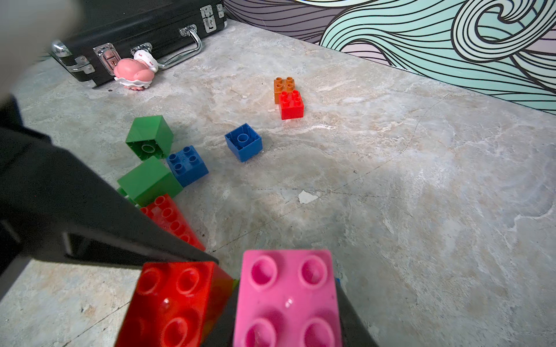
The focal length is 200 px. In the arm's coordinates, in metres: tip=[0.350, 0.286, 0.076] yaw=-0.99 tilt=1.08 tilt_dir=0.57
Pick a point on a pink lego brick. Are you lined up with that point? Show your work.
Pink lego brick: at (286, 315)
Spot straight below the gripper: (284, 282)
Offset right in the picture ≈ 0.000 m
Offset up in the picture ≈ -0.013 m
Picture right, in the arm's axes = (cos(yaw), sin(yaw)) = (cos(-0.99), sin(-0.99)) = (0.549, -0.836)
Picture up, in the arm's axes = (-sin(yaw), cos(yaw)) = (0.836, 0.549)
Move = offset right × picture right + offset up × picture up = 0.000 × (0.549, -0.836) + (-0.013) × (0.836, 0.549) = (-0.011, -0.007) m
Goal = tip + move = (0.350, 0.286) + (-0.011, -0.007) = (0.339, 0.279) m
Distance to move = √((-0.011)² + (-0.007)²) = 0.013 m
Lined up (within 0.02 m)? 0.013 < 0.02, so yes
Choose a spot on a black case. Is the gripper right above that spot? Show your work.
Black case: at (124, 23)
Spot straight below the gripper: (284, 282)
Offset right in the picture ≈ -0.258 m
Offset up in the picture ≈ 0.344 m
Picture right, in the arm's axes = (cos(yaw), sin(yaw)) = (cos(-0.99), sin(-0.99)) = (0.549, -0.836)
Picture up, in the arm's axes = (-sin(yaw), cos(yaw)) = (0.836, 0.549)
Move = offset right × picture right + offset up × picture up = -0.258 × (0.549, -0.836) + 0.344 × (0.836, 0.549) = (0.146, 0.405) m
Goal = tip + move = (0.350, 0.286) + (0.146, 0.405) = (0.496, 0.691) m
Distance to move = √(0.146² + 0.405²) = 0.431 m
Lined up (within 0.02 m)? 0.431 ≥ 0.02, so no
